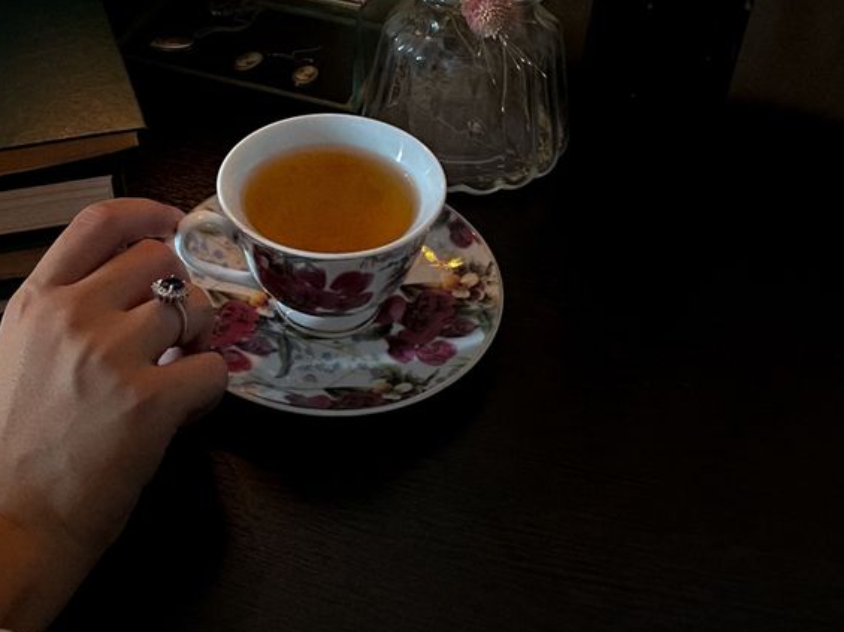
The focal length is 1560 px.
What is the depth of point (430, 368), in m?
0.586
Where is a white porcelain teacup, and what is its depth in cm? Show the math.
Location: (329, 197)
Endpoints: (182, 257), (445, 180)
Apparent span = √((445 - 182)² + (257 - 180)²) = 274 px
Physical span ≈ 10.6 cm
Depth = focal length × physical span / apparent span = 1560 × 10.6 / 274 = 60.4 cm
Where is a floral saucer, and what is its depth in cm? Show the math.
Location: (380, 350)
Endpoints: (224, 359), (502, 305)
Apparent span = √((502 - 224)² + (359 - 305)²) = 283 px
Physical span ≈ 10.9 cm
Depth = focal length × physical span / apparent span = 1560 × 10.9 / 283 = 60.1 cm
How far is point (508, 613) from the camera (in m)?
0.515
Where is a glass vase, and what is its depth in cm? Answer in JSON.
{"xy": [477, 79], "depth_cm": 69.2}
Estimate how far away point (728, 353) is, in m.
0.608
